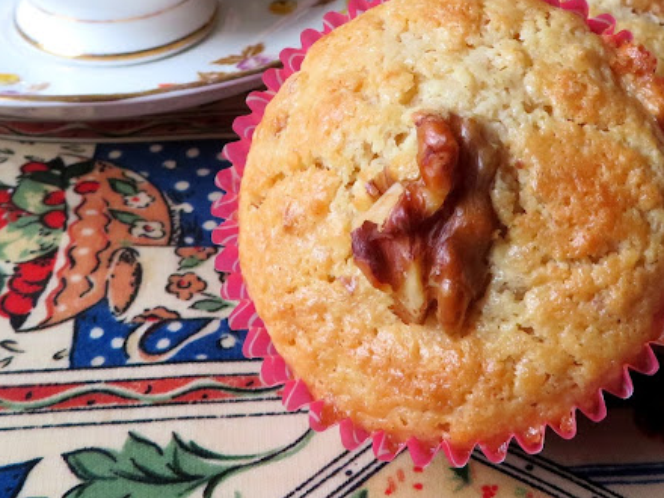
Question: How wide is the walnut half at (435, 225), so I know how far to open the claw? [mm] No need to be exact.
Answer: 18 mm.

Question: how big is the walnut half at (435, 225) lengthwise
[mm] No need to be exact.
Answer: 29 mm.

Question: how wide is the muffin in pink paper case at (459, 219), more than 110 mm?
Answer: Nope.

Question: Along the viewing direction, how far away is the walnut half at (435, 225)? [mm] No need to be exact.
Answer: 196 mm.

